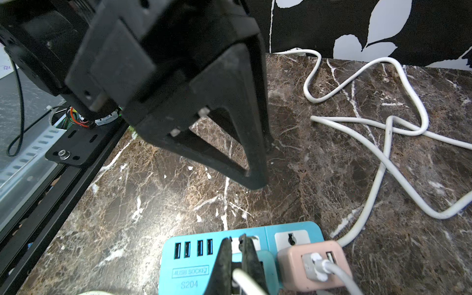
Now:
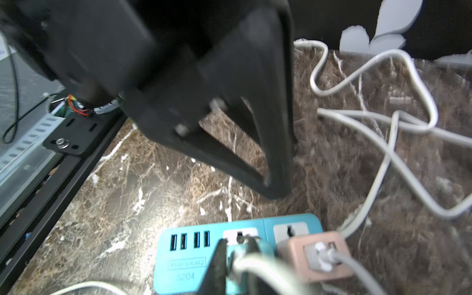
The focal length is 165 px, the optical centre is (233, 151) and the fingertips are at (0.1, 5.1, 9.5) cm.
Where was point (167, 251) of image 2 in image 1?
[171, 259]
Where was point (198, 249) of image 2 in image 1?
[201, 257]
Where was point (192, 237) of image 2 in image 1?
[196, 245]
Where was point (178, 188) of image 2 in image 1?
[175, 196]
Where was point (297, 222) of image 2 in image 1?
[297, 230]
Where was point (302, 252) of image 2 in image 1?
[300, 262]
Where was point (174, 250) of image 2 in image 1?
[178, 258]
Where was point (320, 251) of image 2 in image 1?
[315, 261]
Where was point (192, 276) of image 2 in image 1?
[195, 284]
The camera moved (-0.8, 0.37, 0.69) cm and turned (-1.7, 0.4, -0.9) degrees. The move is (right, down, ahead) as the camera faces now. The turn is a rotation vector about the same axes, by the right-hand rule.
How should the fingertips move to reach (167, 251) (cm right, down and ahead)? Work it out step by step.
Match in image 1: (171, 259)
Lens distortion: small
Corrected for the turn = (171, 259) rotated by (1.7, -0.4, 0.9) degrees = (169, 251)
Shift in x = 169 - 167 = 2 px, too small to triangulate
Estimated depth: about 15.1 cm
Right of the camera: about -6.1 cm
Down from the camera: about 8.5 cm
Offset = (right, down, depth) - fingertips = (-6.1, 8.5, 15.1) - (0.1, 5.1, 9.5) = (-6.2, 3.4, 5.6) cm
Is that point where the fingertips would close? no
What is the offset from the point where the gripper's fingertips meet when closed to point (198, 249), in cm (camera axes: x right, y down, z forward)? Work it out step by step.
Match in image 1: (201, 257)
Lens distortion: small
Corrected for the turn = (201, 257) rotated by (1.7, -0.4, 0.9) degrees = (199, 250)
Shift in x = 199 - 198 = 1 px, too small to triangulate
Estimated depth: about 15.2 cm
Right of the camera: about -3.3 cm
Down from the camera: about 8.4 cm
Offset = (right, down, depth) - fingertips = (-3.3, 8.4, 15.2) - (0.1, 5.1, 9.5) = (-3.4, 3.3, 5.7) cm
Is that point where the fingertips would close? no
